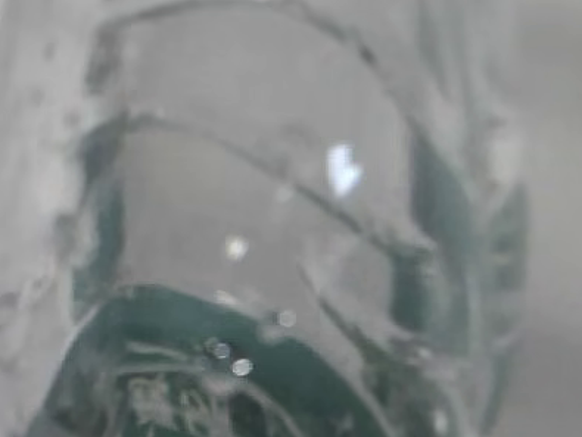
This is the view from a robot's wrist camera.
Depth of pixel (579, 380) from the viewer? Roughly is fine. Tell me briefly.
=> 22 cm, roughly.
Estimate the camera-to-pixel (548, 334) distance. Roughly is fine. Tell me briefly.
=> 22 cm, roughly.
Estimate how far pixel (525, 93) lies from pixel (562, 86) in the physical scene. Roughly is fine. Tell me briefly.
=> They're about 1 cm apart.
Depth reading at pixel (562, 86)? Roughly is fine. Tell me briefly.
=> The camera is 20 cm from pixel (562, 86).
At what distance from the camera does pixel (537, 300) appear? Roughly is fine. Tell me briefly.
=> Estimated at 22 cm.
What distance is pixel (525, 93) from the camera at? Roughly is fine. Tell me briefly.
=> About 21 cm.
